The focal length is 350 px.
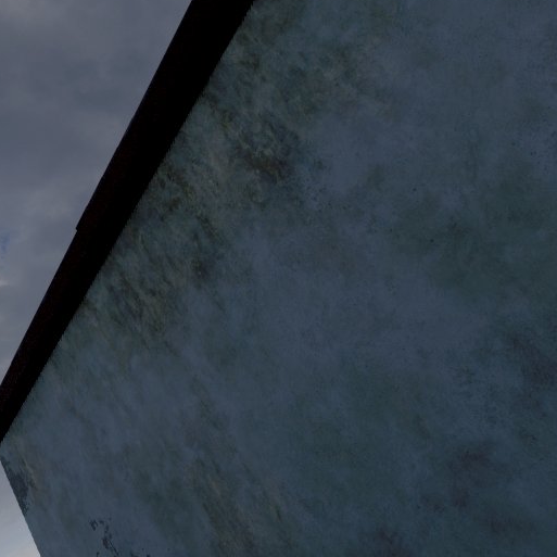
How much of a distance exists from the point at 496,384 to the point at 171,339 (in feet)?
5.79

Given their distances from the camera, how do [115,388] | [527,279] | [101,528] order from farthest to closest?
1. [101,528]
2. [115,388]
3. [527,279]

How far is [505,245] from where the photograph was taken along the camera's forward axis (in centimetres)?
118

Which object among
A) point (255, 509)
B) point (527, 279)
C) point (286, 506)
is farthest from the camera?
point (255, 509)

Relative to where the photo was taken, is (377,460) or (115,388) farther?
(115,388)

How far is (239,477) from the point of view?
1.99 meters

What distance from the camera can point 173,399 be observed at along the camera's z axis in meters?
2.25

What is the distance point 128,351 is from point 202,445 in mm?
825

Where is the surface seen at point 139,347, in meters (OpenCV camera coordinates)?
(-0.91, 0.46, 2.39)

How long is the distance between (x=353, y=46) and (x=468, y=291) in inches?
43.7

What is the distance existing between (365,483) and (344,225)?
118 cm

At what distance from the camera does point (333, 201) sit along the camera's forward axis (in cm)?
154

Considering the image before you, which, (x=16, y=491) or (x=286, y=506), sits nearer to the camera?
(x=286, y=506)

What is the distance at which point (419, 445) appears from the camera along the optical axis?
141cm

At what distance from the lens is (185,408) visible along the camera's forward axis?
2.19 metres

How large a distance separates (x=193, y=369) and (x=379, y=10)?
6.57 feet

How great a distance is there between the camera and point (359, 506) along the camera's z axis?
1588 millimetres

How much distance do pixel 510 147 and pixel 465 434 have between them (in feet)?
3.57

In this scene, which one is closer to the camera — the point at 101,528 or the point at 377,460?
the point at 377,460

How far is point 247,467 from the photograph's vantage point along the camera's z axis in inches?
76.9

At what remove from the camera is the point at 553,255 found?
1.11m

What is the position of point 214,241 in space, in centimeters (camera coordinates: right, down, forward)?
(-34, -20, 195)

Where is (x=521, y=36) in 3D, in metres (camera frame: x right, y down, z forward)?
(0.82, -0.82, 1.11)
